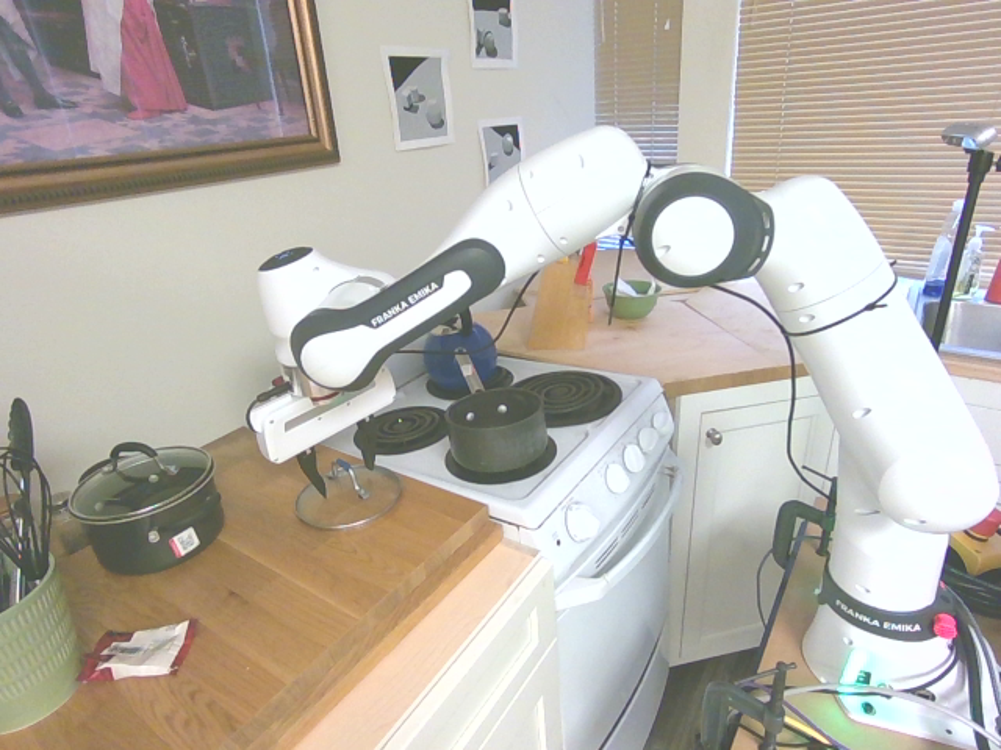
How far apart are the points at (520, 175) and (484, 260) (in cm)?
9.5
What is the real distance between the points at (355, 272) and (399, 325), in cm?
14.3
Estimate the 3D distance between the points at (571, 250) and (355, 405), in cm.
39.1
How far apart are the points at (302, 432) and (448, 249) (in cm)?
35.0
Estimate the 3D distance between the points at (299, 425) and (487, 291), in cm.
34.4
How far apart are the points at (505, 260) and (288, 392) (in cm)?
35.8
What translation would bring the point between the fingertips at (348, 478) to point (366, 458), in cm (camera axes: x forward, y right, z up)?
1.7, 2.4, 2.8
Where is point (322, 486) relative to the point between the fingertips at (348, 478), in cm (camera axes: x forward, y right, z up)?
-4.0, -2.6, -0.4
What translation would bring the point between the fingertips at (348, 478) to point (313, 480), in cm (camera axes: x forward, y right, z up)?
-5.5, -3.4, 0.7
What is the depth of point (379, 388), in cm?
88.5
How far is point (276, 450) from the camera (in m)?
0.802
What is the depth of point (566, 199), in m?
0.602
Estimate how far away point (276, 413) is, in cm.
78.4
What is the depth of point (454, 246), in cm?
62.3
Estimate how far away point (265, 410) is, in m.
0.784
